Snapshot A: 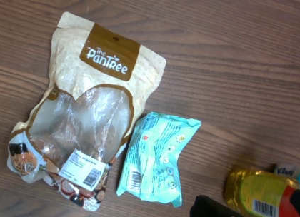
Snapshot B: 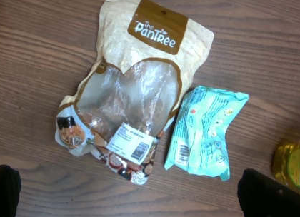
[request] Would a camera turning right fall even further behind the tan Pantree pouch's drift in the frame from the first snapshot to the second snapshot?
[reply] No.
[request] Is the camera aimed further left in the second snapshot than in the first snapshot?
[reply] Yes.
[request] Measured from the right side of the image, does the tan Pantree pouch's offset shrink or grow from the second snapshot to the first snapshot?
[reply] Grow.
